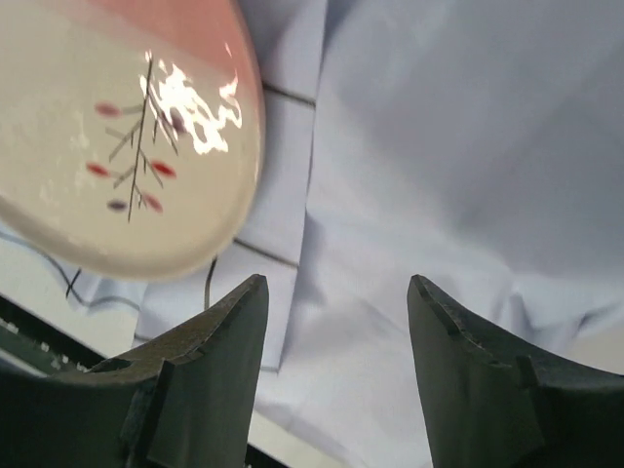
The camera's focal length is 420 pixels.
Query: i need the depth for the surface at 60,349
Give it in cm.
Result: 35.8cm.
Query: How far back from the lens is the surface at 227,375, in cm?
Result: 9.6cm.
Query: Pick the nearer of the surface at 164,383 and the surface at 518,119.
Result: The surface at 164,383.
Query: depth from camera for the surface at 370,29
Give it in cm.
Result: 15.3cm.
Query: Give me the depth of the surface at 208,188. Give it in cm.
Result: 21.0cm.
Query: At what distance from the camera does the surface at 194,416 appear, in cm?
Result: 7.5cm.
